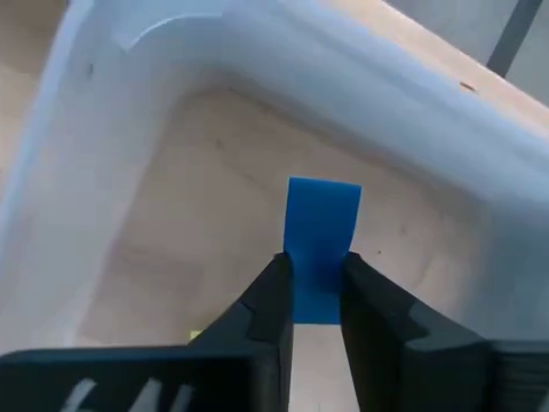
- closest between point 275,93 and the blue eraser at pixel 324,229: The blue eraser at pixel 324,229
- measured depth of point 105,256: 4.7 inches
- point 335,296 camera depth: 4.1 inches
